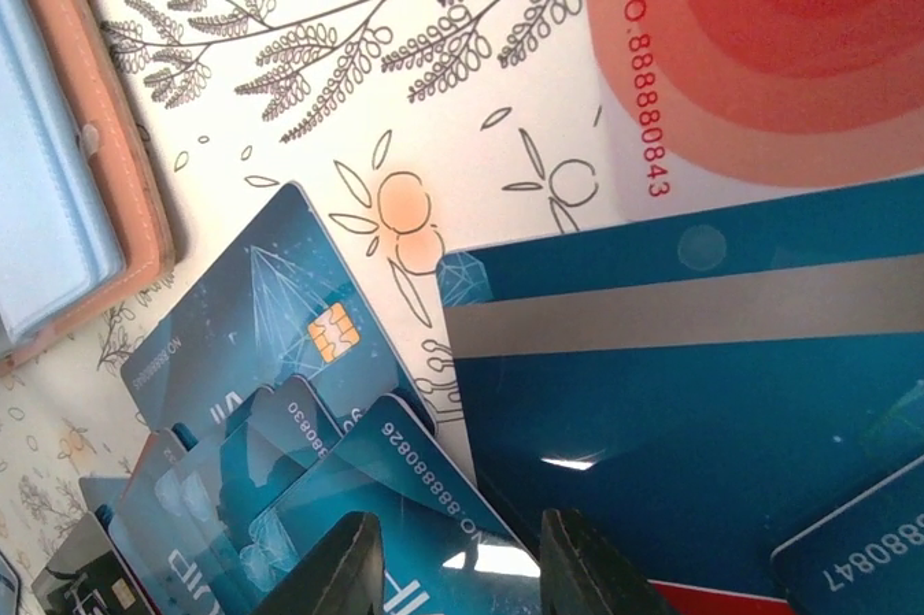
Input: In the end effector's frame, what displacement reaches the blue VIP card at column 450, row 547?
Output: It's 0.003 metres to the left, 0.006 metres down and 0.005 metres forward.
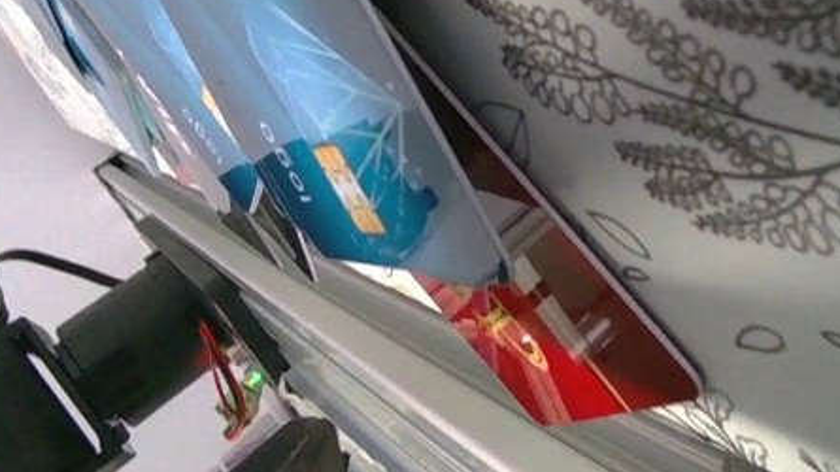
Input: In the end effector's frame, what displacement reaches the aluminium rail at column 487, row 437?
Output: It's 0.011 metres to the left, 0.040 metres down and 0.035 metres forward.
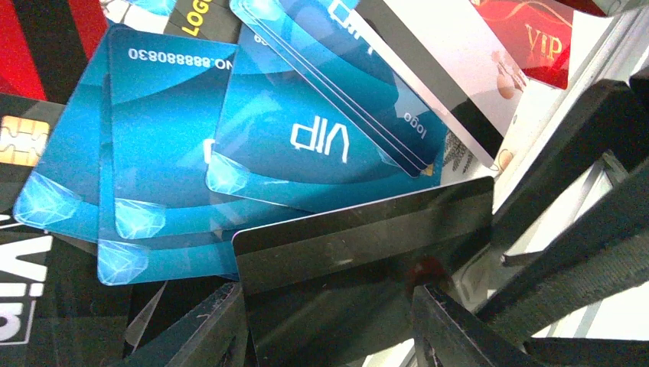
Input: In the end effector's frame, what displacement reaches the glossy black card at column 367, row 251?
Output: It's 0.011 metres to the right, 0.009 metres up and 0.012 metres forward.
